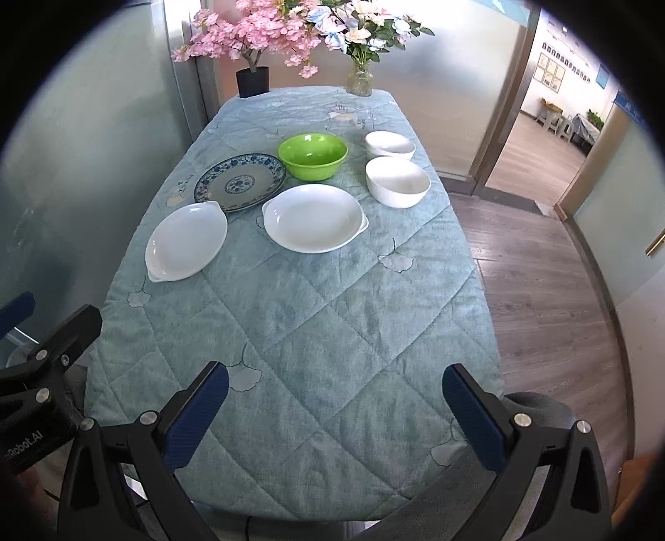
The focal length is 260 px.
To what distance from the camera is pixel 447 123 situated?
0.944 metres

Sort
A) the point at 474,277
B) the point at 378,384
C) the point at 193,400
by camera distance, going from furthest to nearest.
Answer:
the point at 474,277 > the point at 378,384 > the point at 193,400

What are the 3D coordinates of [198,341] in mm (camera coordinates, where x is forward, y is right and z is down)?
(274, -168, 67)

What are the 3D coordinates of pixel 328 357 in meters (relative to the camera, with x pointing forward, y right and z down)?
(0.276, -0.008, 0.078)

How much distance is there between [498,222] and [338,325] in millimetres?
1221

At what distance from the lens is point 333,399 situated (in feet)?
0.828

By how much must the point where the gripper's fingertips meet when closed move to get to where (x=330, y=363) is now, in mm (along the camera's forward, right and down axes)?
(143, -7, 47)

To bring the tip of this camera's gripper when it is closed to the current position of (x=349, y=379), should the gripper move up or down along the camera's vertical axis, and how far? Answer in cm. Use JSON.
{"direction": "down", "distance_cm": 6.3}

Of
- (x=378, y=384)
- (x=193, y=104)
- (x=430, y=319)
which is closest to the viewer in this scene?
(x=378, y=384)

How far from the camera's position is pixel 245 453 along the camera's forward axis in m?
0.215

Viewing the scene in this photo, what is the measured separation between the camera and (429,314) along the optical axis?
0.306m

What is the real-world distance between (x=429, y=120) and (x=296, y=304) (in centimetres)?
112.1

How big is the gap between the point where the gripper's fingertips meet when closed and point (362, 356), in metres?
0.157

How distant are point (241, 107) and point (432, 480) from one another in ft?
3.284

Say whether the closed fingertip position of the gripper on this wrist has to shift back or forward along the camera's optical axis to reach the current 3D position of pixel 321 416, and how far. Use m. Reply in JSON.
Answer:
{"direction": "forward", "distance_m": 0.113}

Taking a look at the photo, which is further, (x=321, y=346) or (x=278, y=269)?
(x=278, y=269)

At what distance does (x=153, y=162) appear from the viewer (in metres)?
0.739

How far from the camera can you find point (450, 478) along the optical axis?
0.647ft

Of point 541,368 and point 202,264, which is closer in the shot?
point 202,264

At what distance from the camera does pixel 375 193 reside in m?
0.386

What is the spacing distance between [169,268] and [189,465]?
0.894 feet

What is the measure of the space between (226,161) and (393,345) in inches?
18.58

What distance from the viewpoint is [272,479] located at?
203 millimetres

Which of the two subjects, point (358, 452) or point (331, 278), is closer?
point (358, 452)

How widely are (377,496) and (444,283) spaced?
28.0 cm

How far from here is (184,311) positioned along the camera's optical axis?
293 mm

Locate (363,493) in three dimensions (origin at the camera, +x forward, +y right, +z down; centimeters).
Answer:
(19.8, 2.9, 21.3)
